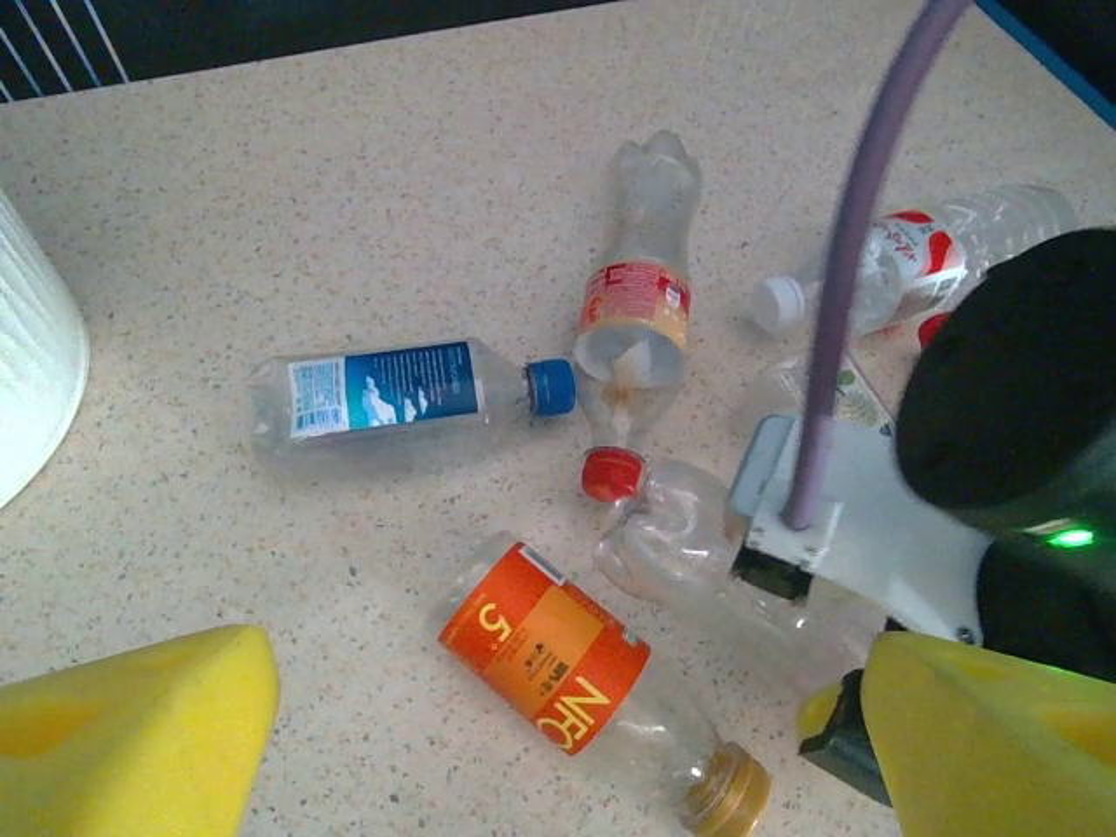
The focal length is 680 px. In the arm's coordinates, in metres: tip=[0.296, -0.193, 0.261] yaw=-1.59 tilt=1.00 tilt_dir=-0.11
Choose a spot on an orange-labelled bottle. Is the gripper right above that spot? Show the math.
Orange-labelled bottle: pixel (544, 651)
Where the gripper would land: (492, 759)
Error right in the image ≈ 0.016 m
Error up in the image ≈ 0.037 m
Image right, in the arm's axes = (cos(yaw), sin(yaw)) = (cos(-1.59), sin(-1.59)) = (-0.019, -1.000)
Image up, in the arm's axes = (-sin(yaw), cos(yaw)) = (1.000, -0.019)
Move = error right × image right + error up × image up = 0.016 × (-0.019, -1.000) + 0.037 × (1.000, -0.019) = (0.037, -0.017) m
Goal = tip + move = (0.296, -0.193) + (0.037, -0.017) = (0.333, -0.210) m
Distance to move = √(0.037² + (-0.017)²) = 0.041 m
Lined up (within 0.02 m)? 0.041 ≥ 0.02, so no
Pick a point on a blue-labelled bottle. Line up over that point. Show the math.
Blue-labelled bottle: pixel (393, 393)
Where the gripper would land: (492, 759)
Error right in the image ≈ -0.059 m
Error up in the image ≈ 0.156 m
Image right, in the arm's axes = (cos(yaw), sin(yaw)) = (cos(-1.59), sin(-1.59)) = (-0.019, -1.000)
Image up, in the arm's axes = (-sin(yaw), cos(yaw)) = (1.000, -0.019)
Move = error right × image right + error up × image up = -0.059 × (-0.019, -1.000) + 0.156 × (1.000, -0.019) = (0.157, 0.056) m
Goal = tip + move = (0.296, -0.193) + (0.157, 0.056) = (0.453, -0.137) m
Distance to move = √(0.157² + 0.056²) = 0.167 m
Already lined up (within 0.02 m)? 0.167 ≥ 0.02, so no
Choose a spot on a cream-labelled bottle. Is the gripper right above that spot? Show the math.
Cream-labelled bottle: pixel (640, 297)
Where the gripper would land: (492, 759)
Error right in the image ≈ 0.064 m
Error up in the image ≈ 0.220 m
Image right, in the arm's axes = (cos(yaw), sin(yaw)) = (cos(-1.59), sin(-1.59)) = (-0.019, -1.000)
Image up, in the arm's axes = (-sin(yaw), cos(yaw)) = (1.000, -0.019)
Move = error right × image right + error up × image up = 0.064 × (-0.019, -1.000) + 0.220 × (1.000, -0.019) = (0.219, -0.068) m
Goal = tip + move = (0.296, -0.193) + (0.219, -0.068) = (0.515, -0.261) m
Distance to move = √(0.219² + (-0.068)²) = 0.229 m
Lined up (within 0.02 m)? 0.229 ≥ 0.02, so no
